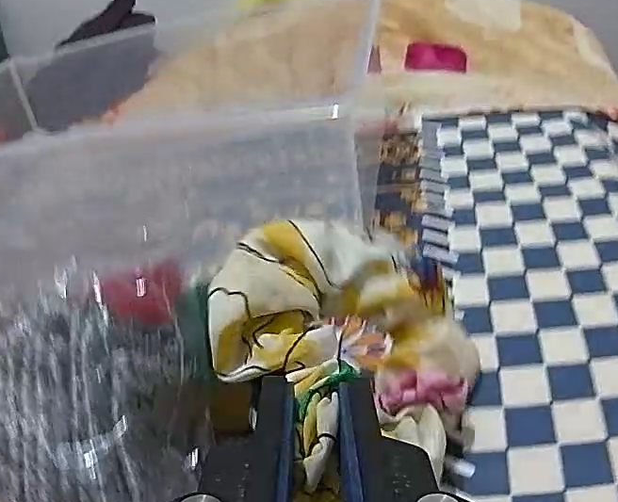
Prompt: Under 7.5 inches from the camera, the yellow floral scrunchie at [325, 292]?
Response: yep

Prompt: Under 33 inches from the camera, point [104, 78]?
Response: yep

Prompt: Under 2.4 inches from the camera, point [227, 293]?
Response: nope

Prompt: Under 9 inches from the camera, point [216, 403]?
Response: yep

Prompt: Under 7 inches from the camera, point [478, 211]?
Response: nope

